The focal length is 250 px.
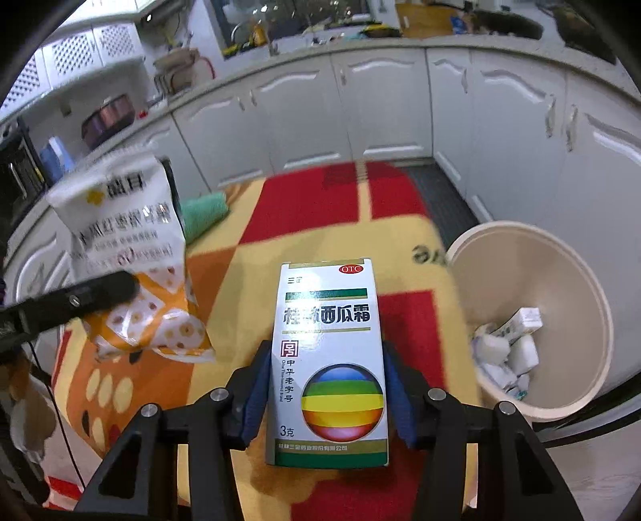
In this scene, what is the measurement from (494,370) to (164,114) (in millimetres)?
1689

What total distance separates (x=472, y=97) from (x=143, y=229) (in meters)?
0.974

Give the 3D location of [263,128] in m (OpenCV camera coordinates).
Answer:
(-0.317, -0.835, 1.100)

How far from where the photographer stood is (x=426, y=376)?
13.0 cm

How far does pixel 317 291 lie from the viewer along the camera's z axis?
12.2cm

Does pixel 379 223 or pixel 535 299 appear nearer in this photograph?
pixel 379 223

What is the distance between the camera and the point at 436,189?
1.056 m

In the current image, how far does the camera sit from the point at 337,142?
117.4cm

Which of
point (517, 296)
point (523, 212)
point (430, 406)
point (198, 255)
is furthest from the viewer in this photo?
point (523, 212)

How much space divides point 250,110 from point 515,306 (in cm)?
136.2

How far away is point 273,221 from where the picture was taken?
258mm

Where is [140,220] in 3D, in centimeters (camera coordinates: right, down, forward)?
(-9.6, -3.4, 10.1)

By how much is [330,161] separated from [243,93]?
625mm

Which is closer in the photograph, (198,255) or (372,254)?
(372,254)

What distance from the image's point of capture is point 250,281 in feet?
0.689

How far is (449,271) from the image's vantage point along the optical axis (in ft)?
0.583

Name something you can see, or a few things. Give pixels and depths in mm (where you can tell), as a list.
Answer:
- cream trash bin (574,258)
- white medicine box (331,357): 102 mm

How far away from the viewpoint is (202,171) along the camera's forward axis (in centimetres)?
129.4
